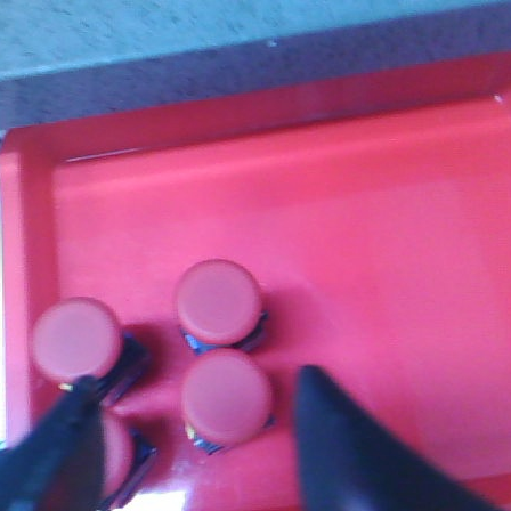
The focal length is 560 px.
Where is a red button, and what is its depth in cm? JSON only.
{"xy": [226, 390], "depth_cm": 22.4}
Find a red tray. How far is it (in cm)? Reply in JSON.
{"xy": [394, 222], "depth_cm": 32.4}
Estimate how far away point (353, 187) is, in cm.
33.3
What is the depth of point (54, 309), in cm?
23.8
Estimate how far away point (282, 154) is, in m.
0.343
